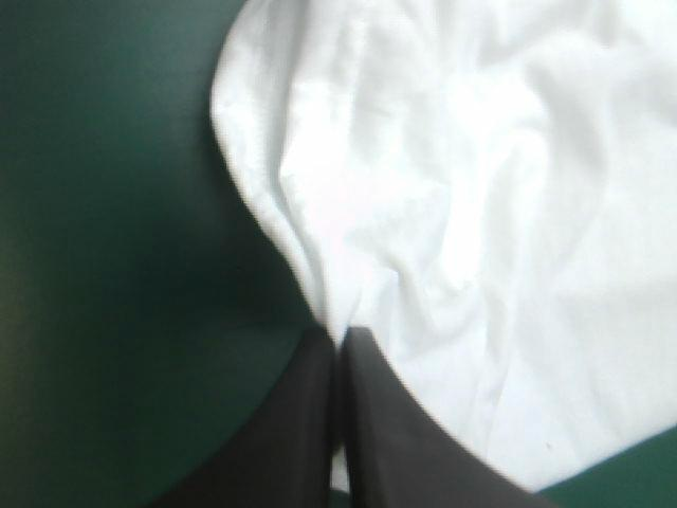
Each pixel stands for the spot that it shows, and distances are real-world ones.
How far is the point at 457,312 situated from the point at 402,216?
1.65 inches

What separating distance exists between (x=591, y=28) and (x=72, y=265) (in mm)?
198

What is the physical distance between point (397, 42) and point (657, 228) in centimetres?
13.7

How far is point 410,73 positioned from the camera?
164mm

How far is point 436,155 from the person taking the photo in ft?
0.563

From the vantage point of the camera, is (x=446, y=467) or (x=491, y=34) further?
(x=491, y=34)

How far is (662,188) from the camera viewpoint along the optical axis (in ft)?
0.703

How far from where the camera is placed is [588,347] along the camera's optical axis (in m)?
0.205

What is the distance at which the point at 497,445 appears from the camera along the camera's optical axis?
0.193 m

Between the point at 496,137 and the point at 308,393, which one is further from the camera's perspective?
the point at 496,137

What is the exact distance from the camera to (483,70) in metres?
0.180

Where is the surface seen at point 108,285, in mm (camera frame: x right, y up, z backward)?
(-73, -19, -170)

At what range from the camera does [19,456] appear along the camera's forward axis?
0.555ft

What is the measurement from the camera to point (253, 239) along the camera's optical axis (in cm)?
18.0

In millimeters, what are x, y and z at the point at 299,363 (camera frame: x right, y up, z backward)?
(-6, -25, -97)

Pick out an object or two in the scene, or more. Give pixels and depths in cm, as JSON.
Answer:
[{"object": "T-shirt", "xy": [476, 212], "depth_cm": 18.5}]

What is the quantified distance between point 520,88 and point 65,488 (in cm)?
20.6
